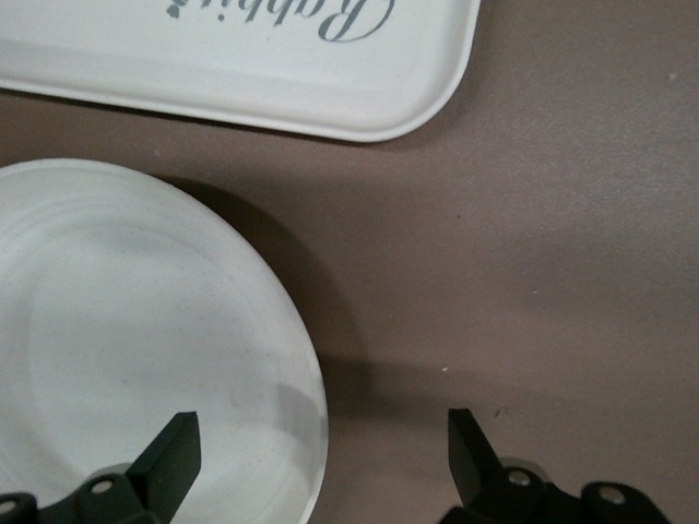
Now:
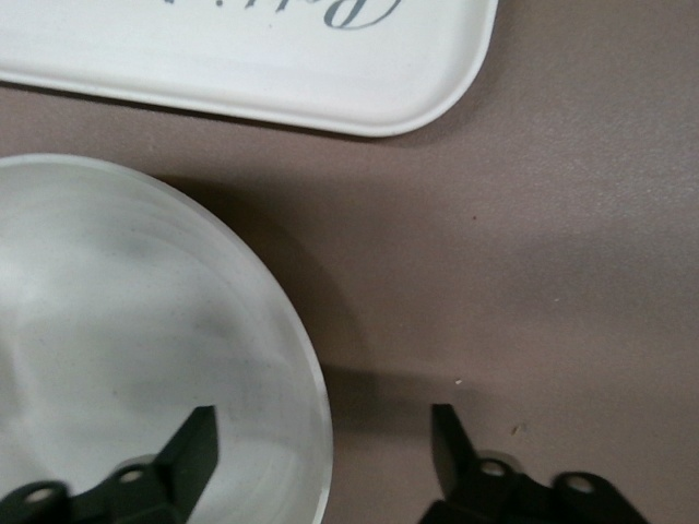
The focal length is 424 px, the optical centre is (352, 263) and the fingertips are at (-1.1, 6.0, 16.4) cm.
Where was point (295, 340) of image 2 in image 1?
[293, 331]
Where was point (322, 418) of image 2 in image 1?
[318, 405]
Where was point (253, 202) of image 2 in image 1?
[254, 202]
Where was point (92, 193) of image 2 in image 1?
[103, 195]
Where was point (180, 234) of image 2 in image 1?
[185, 232]
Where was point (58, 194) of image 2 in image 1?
[71, 196]
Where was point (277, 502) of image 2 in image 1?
[277, 483]
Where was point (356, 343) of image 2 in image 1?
[350, 334]
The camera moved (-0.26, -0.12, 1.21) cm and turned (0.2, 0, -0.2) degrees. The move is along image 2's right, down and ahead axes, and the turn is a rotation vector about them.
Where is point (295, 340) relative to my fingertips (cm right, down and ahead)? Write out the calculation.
In image 1: (293, 331)
Lens distortion: small
With the camera's turn undone = (293, 331) rotated by (-0.2, 0, 0.2) degrees = (293, 332)
Disparity in y = 332 - 340 = -8 px, too small to triangulate
Estimated depth ≈ 14.9 cm
Right of the camera = (x - centre x) · depth / focal length = (295 - 352) · 14.9 / 424 = -2.0 cm
Down from the camera = (y - centre y) · depth / focal length = (340 - 263) · 14.9 / 424 = 2.7 cm
Offset = (right, down, depth) - fingertips = (-2.0, 2.7, 14.9) - (-1.1, 6.0, 16.4) = (-0.9, -3.3, -1.5) cm
Between the fingers? no
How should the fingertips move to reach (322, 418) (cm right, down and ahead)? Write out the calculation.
In image 1: (318, 405)
Lens distortion: small, but the parallax is too slight for a reliable depth
Estimated depth ≈ 14.5 cm
Right of the camera = (x - centre x) · depth / focal length = (322 - 352) · 14.5 / 424 = -1.0 cm
Down from the camera = (y - centre y) · depth / focal length = (418 - 263) · 14.5 / 424 = 5.3 cm
Offset = (right, down, depth) - fingertips = (-1.0, 5.3, 14.5) - (-1.1, 6.0, 16.4) = (0.1, -0.7, -1.9) cm
Between the fingers? yes
